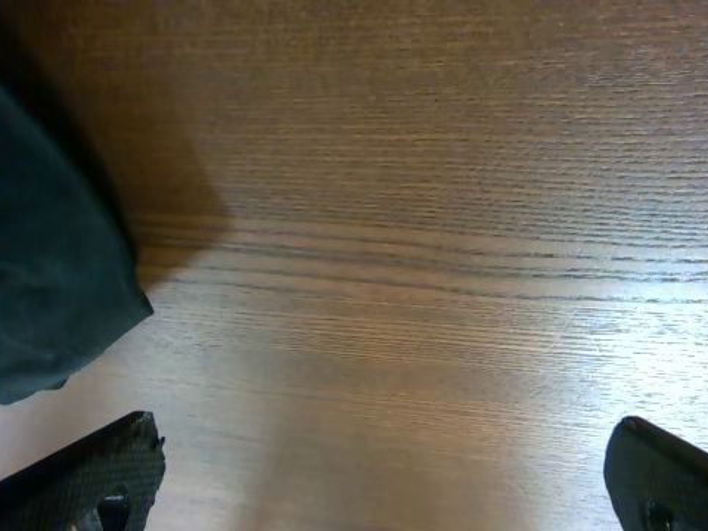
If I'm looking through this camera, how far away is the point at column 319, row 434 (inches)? About 10.8 inches from the camera.
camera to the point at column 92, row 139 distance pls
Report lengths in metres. The camera is 0.215 metres from the point at column 92, row 139.
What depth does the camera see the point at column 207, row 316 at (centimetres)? 25.0 centimetres.
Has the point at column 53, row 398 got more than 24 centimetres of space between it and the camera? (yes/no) yes
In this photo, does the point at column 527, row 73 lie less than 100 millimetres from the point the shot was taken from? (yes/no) no
